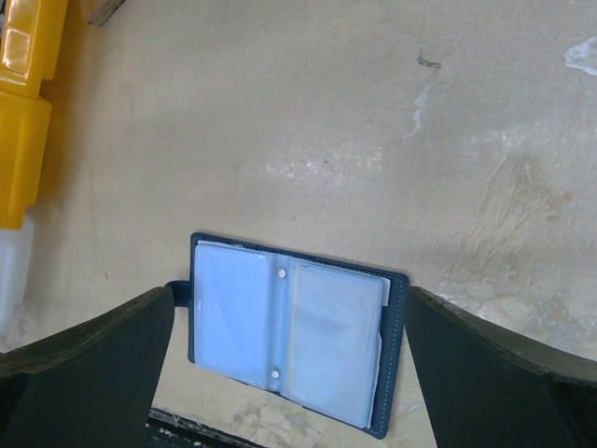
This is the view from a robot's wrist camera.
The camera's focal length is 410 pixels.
Camera-to-spot at pixel [86, 47] range, in inches?
Answer: 13.1 inches.
Work out whether the sleeves located at [242, 317] or the yellow bins located at [28, 140] is the more distant one.
Answer: The yellow bins.
Tell me how far into the scene the spot at pixel [485, 379] sits, measured from the camera. Report lengths in inches.
Answer: 3.4 inches.
Tell me the depth offset from the spot at pixel [576, 340] to the spot at pixel [221, 414]. Report lengths in inches.
Answer: 4.6 inches.
Is the spot at pixel [12, 54] or the spot at pixel [488, 64] the nearer one?
Answer: The spot at pixel [488, 64].
